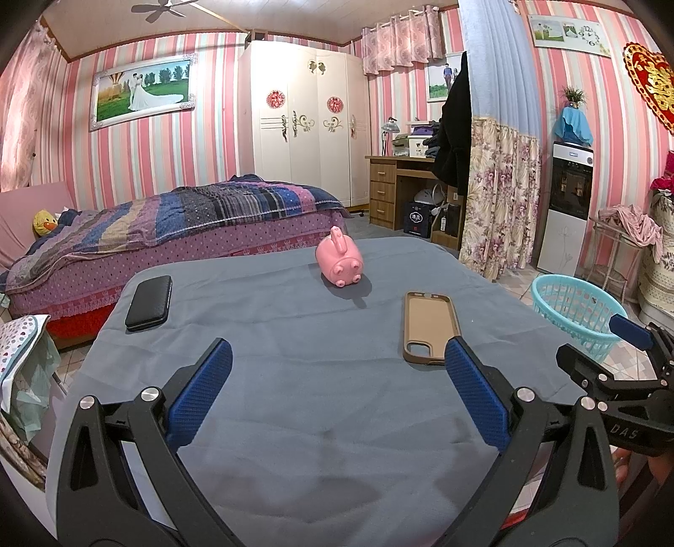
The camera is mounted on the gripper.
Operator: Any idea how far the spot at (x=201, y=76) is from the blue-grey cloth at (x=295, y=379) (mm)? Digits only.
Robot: 3389
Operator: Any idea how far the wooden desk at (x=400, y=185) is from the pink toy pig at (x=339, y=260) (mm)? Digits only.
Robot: 2202
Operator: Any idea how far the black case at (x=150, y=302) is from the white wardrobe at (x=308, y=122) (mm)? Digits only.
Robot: 2778
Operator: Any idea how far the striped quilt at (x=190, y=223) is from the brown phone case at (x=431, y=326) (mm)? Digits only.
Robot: 1125
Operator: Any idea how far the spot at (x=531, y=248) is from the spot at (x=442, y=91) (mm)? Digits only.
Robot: 1841
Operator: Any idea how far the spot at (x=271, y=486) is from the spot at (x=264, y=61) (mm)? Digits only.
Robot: 3111
